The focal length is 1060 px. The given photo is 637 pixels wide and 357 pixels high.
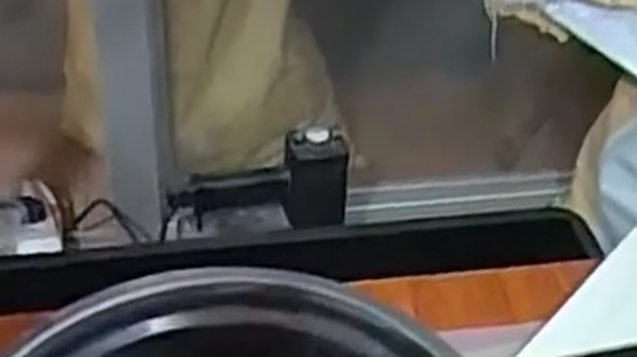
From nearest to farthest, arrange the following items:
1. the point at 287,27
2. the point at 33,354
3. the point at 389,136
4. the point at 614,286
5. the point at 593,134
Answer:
the point at 33,354
the point at 614,286
the point at 593,134
the point at 287,27
the point at 389,136

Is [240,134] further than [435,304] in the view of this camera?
Yes

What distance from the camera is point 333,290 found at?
1.441 ft

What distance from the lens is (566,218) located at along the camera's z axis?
97.5 cm

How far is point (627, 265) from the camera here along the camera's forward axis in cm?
52.6

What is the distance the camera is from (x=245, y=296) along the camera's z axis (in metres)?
0.446

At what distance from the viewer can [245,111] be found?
4.158ft

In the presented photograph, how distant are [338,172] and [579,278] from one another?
672 mm

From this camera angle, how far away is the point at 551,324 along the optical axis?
0.501 meters

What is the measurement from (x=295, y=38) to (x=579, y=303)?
0.910m

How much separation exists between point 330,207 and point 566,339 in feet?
2.339

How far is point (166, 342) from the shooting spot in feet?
1.433

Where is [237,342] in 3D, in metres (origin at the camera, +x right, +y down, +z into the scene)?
(-0.033, 0.067, 0.437)

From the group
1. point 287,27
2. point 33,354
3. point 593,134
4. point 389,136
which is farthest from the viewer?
point 389,136

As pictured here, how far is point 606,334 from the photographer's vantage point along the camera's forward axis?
1.619 ft

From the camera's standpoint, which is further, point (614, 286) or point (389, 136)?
point (389, 136)

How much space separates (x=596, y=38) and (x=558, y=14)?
0.050m

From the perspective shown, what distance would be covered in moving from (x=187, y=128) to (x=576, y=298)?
0.799 meters

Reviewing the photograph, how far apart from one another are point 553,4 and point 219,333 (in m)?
0.774

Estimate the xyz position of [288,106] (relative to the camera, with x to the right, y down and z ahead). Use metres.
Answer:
(-0.039, -0.096, 1.412)

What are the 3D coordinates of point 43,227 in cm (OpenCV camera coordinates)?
(-32.3, 5.7, 128.2)

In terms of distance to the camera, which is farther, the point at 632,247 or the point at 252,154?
the point at 252,154

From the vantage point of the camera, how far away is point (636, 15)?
1.070 m
